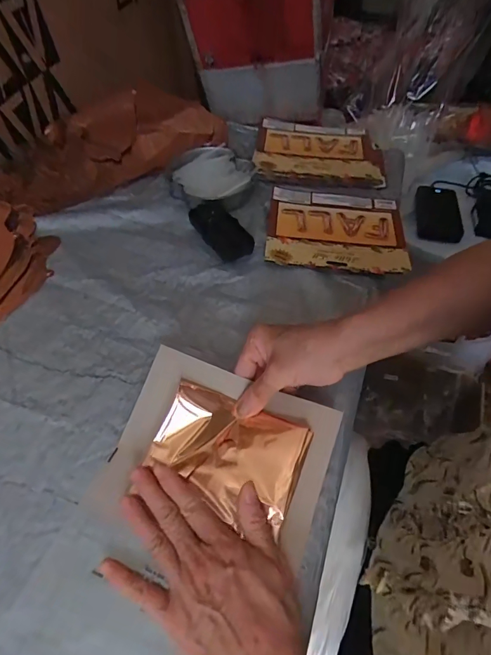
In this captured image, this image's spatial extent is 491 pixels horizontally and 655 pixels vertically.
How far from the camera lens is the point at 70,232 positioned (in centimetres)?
55.7

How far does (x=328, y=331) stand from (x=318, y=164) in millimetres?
410

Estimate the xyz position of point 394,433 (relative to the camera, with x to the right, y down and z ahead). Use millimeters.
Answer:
(342, 243, 897)

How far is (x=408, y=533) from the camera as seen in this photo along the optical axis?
0.382m

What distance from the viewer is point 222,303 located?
48.7 centimetres

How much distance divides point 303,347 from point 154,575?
0.226 m

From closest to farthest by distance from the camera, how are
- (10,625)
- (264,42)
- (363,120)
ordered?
(10,625)
(363,120)
(264,42)

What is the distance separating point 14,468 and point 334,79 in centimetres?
151.6

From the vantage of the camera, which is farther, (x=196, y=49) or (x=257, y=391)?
(x=196, y=49)

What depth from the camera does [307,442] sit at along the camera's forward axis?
35.7 centimetres

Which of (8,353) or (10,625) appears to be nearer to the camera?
(10,625)

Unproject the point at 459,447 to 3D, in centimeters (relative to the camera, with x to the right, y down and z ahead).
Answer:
(25.0, 14.0, 45.7)

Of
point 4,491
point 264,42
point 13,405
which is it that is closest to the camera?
point 4,491

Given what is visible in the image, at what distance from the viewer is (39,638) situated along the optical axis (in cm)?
29.1

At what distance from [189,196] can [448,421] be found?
74.4 centimetres

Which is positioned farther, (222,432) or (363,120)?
(363,120)

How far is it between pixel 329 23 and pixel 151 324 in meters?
1.332

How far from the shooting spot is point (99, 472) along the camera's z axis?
1.198ft

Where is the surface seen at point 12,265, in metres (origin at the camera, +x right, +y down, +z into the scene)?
(-0.312, -0.083, 0.524)

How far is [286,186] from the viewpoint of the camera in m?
0.626

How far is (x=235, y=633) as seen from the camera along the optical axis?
26.6cm

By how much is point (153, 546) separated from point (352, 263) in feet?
1.323

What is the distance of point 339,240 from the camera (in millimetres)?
550
